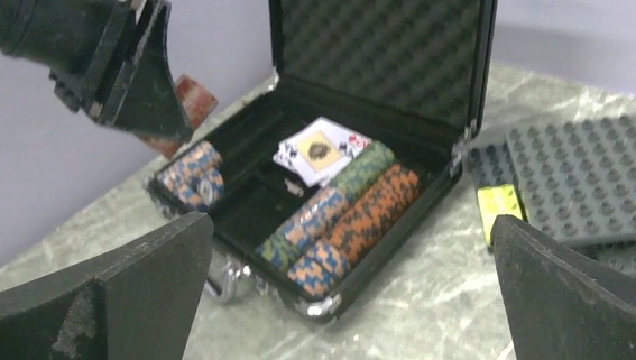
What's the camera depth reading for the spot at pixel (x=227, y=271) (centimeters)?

About 44.3 cm.

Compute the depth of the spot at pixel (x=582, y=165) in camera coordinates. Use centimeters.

About 37.7 cm.

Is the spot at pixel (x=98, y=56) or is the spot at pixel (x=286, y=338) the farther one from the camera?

The spot at pixel (x=286, y=338).

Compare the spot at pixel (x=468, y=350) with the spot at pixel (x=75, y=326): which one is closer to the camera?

The spot at pixel (x=75, y=326).

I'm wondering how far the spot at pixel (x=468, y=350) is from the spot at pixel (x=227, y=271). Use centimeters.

About 21.5 cm.

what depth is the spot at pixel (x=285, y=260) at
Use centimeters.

About 42.1 cm.

